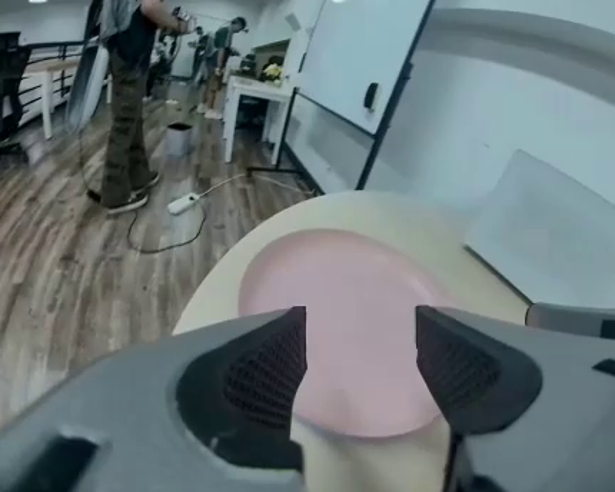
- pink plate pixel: <351, 321>
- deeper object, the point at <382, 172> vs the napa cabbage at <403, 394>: No napa cabbage visible
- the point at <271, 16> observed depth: 2466 mm
